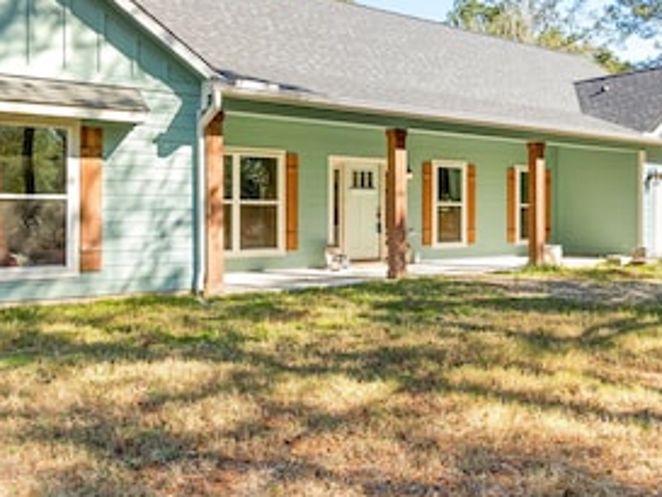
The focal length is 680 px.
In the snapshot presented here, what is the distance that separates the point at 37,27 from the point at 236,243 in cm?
492

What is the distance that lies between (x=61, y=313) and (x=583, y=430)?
5.49 m

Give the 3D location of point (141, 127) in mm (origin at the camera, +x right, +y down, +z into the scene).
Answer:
(-2441, -1578, 8403)

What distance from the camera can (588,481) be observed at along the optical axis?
3.64 m

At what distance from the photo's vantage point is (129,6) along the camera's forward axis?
7825 millimetres

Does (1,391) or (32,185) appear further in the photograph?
(32,185)

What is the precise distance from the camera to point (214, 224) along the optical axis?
29.7ft

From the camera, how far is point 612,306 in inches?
352

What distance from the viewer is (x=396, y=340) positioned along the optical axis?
6741mm

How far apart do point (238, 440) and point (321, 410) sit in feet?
2.32

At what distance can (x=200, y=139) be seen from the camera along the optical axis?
8.86 m

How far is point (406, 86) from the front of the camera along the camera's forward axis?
1263 cm

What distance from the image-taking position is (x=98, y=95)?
7.76 m

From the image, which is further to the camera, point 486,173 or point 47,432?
point 486,173

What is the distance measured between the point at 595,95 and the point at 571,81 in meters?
1.04

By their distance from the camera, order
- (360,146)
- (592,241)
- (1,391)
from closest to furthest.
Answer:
(1,391)
(360,146)
(592,241)

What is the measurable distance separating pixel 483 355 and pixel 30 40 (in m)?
6.00

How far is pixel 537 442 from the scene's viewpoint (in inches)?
164

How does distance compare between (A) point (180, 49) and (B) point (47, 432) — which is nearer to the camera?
(B) point (47, 432)

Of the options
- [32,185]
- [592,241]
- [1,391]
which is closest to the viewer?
[1,391]

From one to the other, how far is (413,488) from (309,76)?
8.43m

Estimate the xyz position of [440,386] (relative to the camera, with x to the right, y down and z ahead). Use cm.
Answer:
(77, 96, 520)

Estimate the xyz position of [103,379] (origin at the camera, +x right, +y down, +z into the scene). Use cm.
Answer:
(-169, 93, 509)
